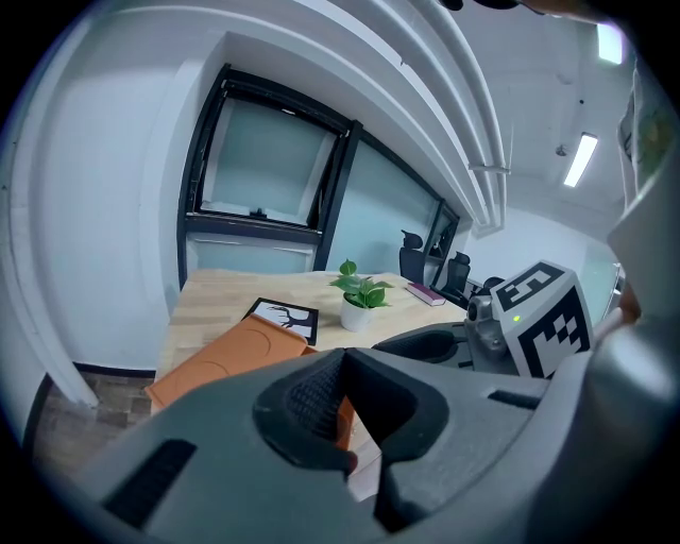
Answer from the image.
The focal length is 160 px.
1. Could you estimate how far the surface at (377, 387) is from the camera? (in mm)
roughly 73 mm
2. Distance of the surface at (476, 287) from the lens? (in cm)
roughly 262.3 cm
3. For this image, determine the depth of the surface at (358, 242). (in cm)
roughly 149.3 cm
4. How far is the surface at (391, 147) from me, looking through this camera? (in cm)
roughly 115.5 cm
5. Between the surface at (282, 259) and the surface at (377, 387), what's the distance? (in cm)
roughly 115.6 cm
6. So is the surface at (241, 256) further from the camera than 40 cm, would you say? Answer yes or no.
yes
